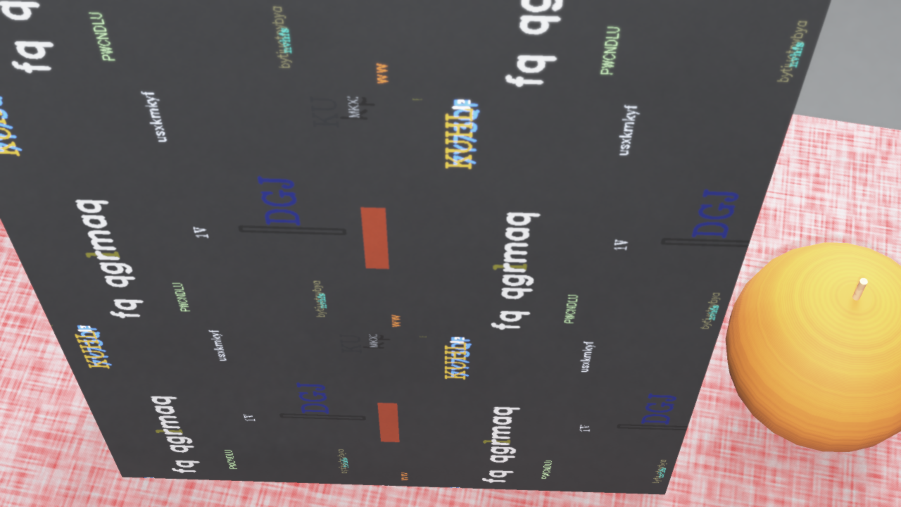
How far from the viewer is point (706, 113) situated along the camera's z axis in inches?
12.66

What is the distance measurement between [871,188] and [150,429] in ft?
1.004

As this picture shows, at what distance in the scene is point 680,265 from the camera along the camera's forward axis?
0.377 meters

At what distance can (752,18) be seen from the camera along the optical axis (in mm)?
295

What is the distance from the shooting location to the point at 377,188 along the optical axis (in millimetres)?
351

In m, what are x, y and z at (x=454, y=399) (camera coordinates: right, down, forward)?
(0.001, 0.046, 0.447)

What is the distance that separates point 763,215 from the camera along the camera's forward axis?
572mm

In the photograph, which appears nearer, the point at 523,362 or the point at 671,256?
the point at 671,256

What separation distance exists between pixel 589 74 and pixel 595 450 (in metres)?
0.196

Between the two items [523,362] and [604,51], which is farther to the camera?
[523,362]

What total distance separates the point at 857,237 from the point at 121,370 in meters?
0.298

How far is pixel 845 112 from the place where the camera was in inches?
57.98

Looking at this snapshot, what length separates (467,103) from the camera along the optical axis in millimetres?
321

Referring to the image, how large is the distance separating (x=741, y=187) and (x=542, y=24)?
7.7cm

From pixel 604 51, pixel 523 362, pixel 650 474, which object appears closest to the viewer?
pixel 604 51

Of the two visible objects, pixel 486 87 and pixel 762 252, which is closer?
pixel 486 87

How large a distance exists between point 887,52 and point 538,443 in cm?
116.8

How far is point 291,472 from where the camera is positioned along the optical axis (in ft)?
1.640

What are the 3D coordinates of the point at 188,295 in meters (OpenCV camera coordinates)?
(-0.074, 0.012, 0.398)

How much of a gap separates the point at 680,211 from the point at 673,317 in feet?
0.174

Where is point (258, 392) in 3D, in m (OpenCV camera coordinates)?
(-0.061, 0.044, 0.448)

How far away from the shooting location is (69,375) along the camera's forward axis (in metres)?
0.531

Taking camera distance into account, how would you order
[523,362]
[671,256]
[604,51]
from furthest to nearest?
[523,362], [671,256], [604,51]
